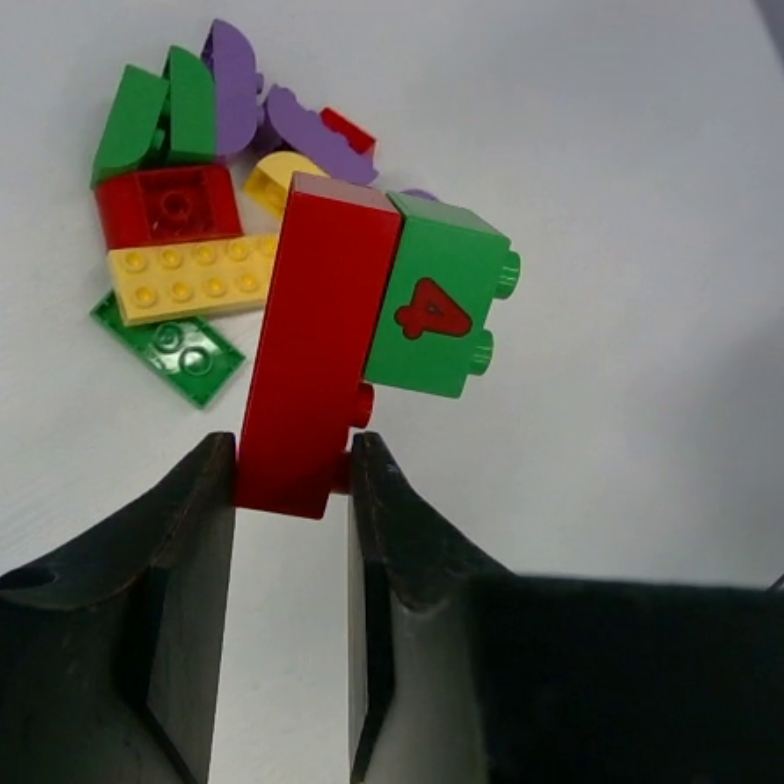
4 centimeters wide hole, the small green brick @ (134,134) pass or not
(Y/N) Y
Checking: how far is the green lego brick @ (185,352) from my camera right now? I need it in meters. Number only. 0.306
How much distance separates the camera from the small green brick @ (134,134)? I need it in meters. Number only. 0.284
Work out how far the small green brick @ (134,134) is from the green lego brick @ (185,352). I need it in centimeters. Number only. 9.4
